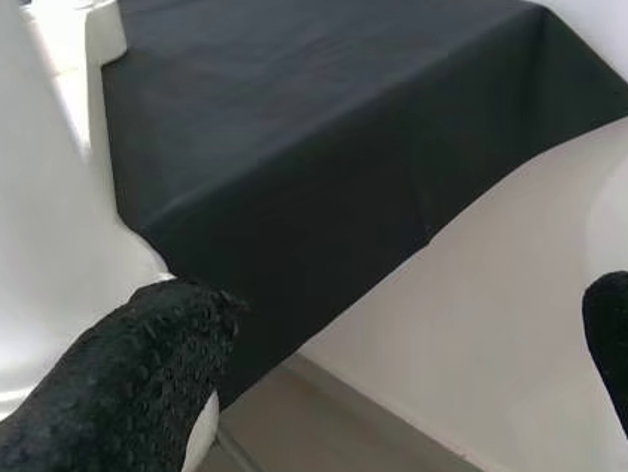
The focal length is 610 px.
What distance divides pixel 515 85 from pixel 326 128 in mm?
179

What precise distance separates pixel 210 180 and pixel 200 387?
241 millimetres

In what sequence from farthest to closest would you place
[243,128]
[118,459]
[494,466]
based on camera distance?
[494,466] → [243,128] → [118,459]

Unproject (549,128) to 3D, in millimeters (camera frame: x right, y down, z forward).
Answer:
(192, -87, 485)

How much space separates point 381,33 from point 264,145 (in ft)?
0.562

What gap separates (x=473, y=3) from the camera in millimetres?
486

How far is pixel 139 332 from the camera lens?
7.6 cm

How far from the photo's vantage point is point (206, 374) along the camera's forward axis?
0.301 feet

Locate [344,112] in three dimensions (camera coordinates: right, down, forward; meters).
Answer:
(0.019, -0.076, 0.376)

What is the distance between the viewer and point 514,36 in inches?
17.51

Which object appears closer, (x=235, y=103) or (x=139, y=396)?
(x=139, y=396)

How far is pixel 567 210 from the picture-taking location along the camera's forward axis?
1.797 feet

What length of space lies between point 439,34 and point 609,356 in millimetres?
393

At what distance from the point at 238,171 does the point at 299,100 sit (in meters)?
0.089

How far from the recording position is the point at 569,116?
477 millimetres

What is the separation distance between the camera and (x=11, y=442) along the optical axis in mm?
60

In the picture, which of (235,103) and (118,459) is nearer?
(118,459)

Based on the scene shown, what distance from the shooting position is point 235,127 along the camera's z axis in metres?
0.377

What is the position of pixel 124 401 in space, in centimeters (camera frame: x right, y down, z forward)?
(-2.1, 1.8, 6.8)

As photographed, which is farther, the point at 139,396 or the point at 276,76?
the point at 276,76

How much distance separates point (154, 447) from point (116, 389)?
10 millimetres

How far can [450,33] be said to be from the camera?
44.2 centimetres

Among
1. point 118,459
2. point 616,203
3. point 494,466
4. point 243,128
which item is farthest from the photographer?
point 494,466
